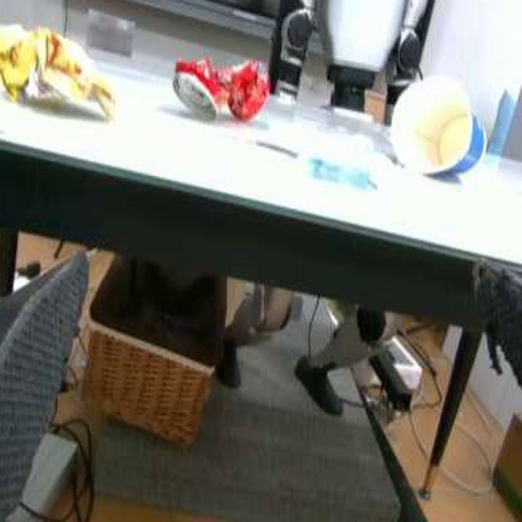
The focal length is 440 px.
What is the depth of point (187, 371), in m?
1.038
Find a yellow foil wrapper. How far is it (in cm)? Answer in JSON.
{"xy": [46, 66], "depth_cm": 31.2}
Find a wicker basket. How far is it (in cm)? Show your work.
Location: (146, 385)
Opposite edges: (90, 364), (203, 408)
Apparent size = √((203 − 90)² + (408 − 364)²) = 121 px
Real size ≈ 28.0 cm
Distance = focal length × real size ÷ apparent size = 440 × 28.0 ÷ 121 = 101.8 cm
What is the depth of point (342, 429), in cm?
128.6
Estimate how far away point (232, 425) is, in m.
1.196
